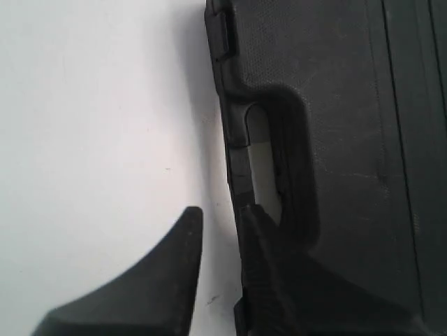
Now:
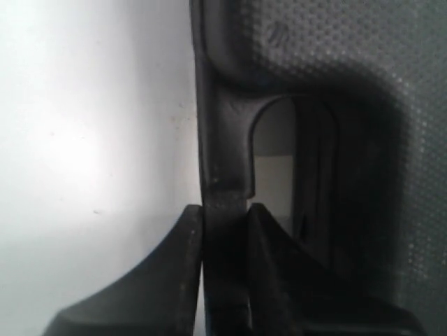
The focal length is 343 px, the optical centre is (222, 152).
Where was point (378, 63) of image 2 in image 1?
[287, 83]
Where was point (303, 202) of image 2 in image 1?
[274, 162]
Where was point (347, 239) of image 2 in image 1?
[291, 164]
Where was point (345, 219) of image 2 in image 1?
[289, 155]
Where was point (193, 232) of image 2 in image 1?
on the gripper
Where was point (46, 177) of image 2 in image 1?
[146, 154]
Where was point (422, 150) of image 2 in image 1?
[311, 116]
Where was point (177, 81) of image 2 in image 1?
[207, 105]
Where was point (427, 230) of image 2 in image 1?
[320, 151]
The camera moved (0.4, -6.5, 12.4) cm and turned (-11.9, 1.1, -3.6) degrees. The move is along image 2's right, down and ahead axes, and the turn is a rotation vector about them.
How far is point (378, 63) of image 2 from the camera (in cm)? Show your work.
Same point in image 1: (287, 83)
Lens distortion: small
Without the rotation = (287, 83) rotated by (11.9, -1.1, 3.6) degrees = (291, 9)
Parallax in x = 291 − 378 = -87 px
Pixels from centre = 291 − 222 = 69 px
Depth = (focal length × move right − pixels from centre × move ahead) / parallax = (343 × 0.4 − 69 × 12.4) / (-87) = (137.2 − 855.6) / (-87) = -718.4 / (-87) = 8.3 cm
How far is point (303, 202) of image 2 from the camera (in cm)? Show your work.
Same point in image 1: (274, 162)
Lens distortion: small
Without the rotation = (274, 162) rotated by (11.9, -1.1, 3.6) degrees = (270, 93)
Parallax in y = 93 − 202 = -109 px
Pixels from centre = 93 − 152 = -59 px
Depth = (focal length × move down − pixels from centre × move ahead) / parallax = (343 × (-6.5) − (-59) × 12.4) / (-109) = (-2229.5 − (-731.6)) / (-109) = -1497.9 / (-109) = 13.7 cm
